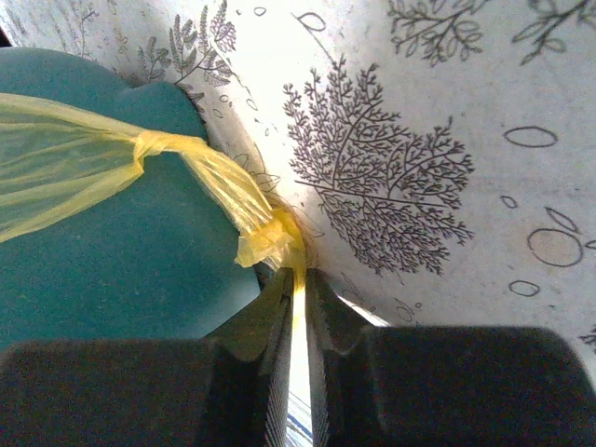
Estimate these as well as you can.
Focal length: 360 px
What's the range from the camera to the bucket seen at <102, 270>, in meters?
~0.105 meters
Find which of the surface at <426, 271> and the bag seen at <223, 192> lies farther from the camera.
the bag seen at <223, 192>
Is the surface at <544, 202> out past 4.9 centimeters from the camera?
yes
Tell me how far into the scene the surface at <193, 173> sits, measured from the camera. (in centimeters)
~13.1 centimeters
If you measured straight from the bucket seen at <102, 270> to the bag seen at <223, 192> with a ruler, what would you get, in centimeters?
~4.7 centimeters
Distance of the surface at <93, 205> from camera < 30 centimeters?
yes
